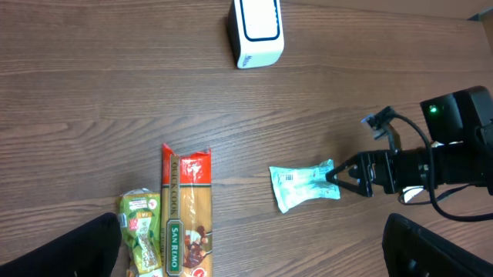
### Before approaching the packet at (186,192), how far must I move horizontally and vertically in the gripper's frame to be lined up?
9.5 cm to the left, 17.0 cm down

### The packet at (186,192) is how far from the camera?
38.3 cm

